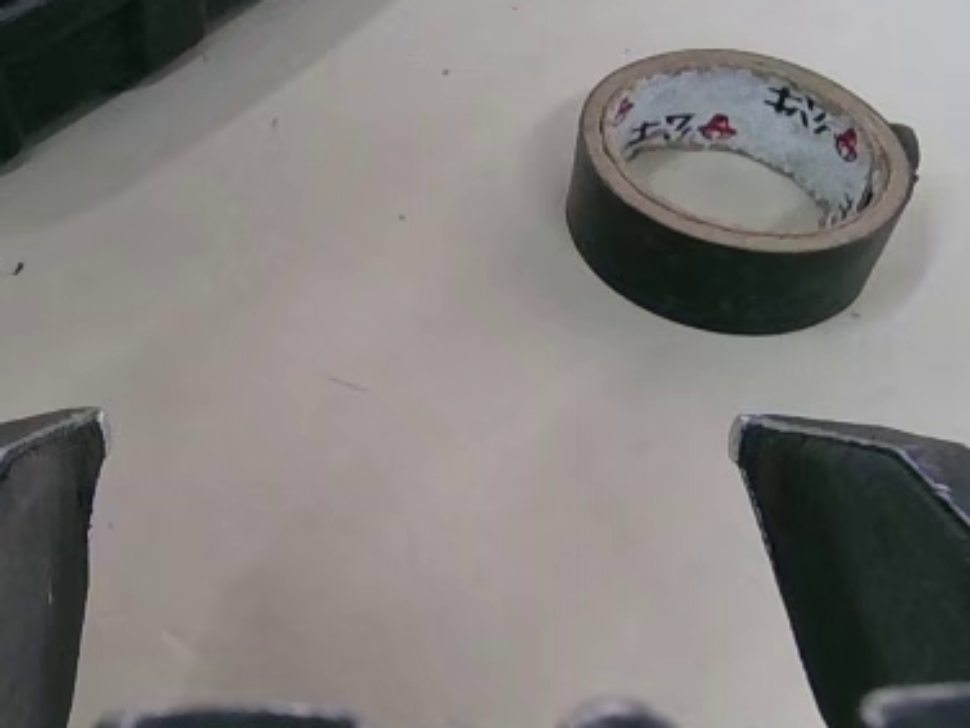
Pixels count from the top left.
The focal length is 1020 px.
Quick one: is the tape roll under 10 centimetres wide?
[a] Yes
[b] No
a
Give me the range from the camera to the tape roll.
[a] 24.5 centimetres
[b] 63.9 centimetres
[c] 39.6 centimetres
[d] 15.2 centimetres
d
